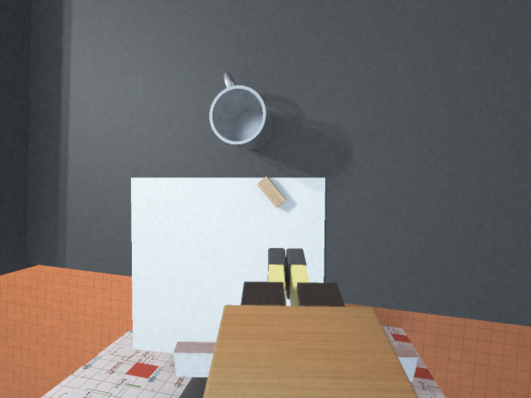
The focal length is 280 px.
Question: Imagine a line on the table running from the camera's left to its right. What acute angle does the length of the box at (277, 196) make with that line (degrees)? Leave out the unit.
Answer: 50

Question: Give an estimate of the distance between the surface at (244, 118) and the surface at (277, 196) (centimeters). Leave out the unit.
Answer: 15.0

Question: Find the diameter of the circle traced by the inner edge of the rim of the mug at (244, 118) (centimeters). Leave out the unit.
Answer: 7.4

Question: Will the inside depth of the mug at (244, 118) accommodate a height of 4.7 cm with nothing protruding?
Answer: yes

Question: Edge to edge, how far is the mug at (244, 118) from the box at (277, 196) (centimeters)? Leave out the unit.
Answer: 5.0

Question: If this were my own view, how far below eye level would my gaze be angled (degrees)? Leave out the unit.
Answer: 80

